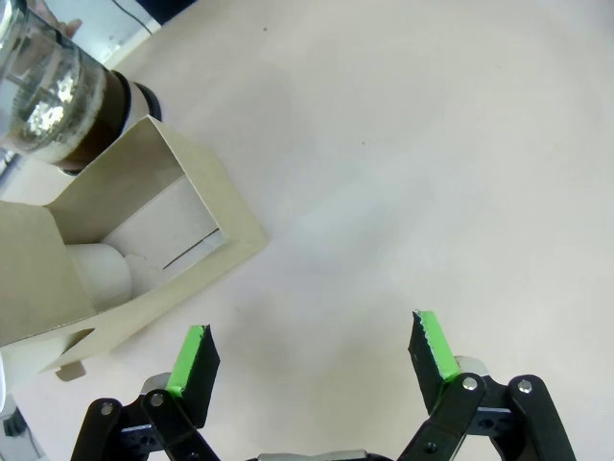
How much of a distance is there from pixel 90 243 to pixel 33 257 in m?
0.118

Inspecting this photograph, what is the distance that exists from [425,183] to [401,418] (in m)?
0.172

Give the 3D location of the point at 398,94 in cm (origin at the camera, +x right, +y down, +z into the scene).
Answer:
(6.9, -10.6, 24.2)

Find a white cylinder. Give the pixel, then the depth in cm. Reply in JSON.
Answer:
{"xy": [101, 274], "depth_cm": 22.2}

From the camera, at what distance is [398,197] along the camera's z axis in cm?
23.8

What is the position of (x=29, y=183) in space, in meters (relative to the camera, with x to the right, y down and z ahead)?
(-0.305, -0.057, 0.292)

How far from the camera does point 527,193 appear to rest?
223mm

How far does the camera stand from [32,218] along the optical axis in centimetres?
15.1

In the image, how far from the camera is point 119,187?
0.690ft

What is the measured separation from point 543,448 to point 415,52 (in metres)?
0.271

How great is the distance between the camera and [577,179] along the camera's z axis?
0.217m

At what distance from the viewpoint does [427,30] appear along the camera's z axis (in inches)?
9.53

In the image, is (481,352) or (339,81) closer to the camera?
(481,352)

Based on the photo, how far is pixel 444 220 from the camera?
9.12 inches

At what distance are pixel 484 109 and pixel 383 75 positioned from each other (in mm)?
83

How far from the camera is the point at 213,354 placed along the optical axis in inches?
5.24
